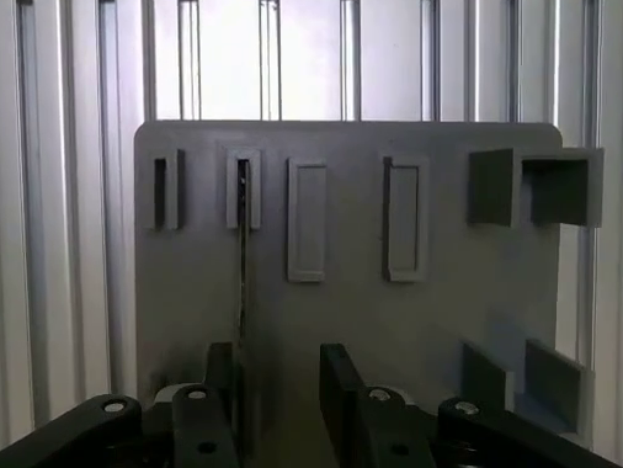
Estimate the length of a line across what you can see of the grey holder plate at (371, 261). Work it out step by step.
Physical size ≈ 20.5 cm
Opposite edges: (137, 304), (554, 304)
Apparent size = 554 - 137 = 417 px
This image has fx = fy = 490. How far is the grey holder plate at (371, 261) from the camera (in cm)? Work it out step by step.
Depth = focal length · physical size / apparent size = 490 · 20.5 / 417 = 24.1 cm
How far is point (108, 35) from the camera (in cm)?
24.0
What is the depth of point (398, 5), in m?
0.236
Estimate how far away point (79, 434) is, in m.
0.087
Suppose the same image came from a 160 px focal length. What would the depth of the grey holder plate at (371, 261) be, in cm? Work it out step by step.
Depth = focal length · physical size / apparent size = 160 · 20.5 / 417 = 7.9 cm
